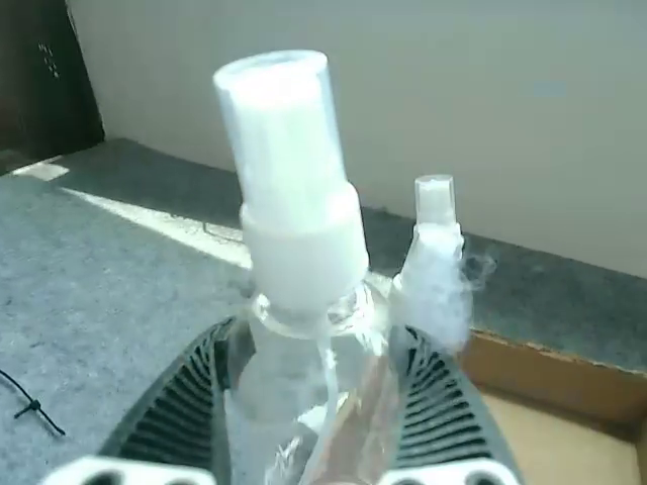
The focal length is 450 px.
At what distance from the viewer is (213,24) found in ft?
1.591

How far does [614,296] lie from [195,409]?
361mm

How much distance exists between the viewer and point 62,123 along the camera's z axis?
0.629 m

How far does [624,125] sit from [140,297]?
1.280 feet

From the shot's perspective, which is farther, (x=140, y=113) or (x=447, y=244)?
(x=140, y=113)

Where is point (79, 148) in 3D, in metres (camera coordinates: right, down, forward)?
(-0.367, -0.137, 0.657)

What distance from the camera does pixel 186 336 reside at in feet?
1.074

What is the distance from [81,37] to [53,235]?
12.53 inches

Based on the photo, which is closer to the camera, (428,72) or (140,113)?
(428,72)

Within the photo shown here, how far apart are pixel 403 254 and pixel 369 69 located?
0.562ft

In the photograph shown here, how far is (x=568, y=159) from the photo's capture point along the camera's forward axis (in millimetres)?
362

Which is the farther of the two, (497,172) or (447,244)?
(497,172)

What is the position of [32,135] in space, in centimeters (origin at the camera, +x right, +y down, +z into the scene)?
(-40.1, -14.3, 60.5)

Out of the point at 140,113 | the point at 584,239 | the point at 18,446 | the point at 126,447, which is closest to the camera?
the point at 126,447

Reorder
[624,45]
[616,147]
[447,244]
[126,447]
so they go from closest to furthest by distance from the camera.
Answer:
1. [126,447]
2. [447,244]
3. [624,45]
4. [616,147]

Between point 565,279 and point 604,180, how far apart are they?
0.274 feet

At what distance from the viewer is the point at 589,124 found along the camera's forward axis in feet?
1.126

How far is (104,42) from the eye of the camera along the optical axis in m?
0.592

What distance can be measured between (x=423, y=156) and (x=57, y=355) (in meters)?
0.337

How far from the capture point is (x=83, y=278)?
0.391 m

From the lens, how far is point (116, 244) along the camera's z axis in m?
0.437

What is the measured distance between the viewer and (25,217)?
19.06 inches

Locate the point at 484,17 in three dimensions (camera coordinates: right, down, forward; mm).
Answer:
(113, -171, 346)
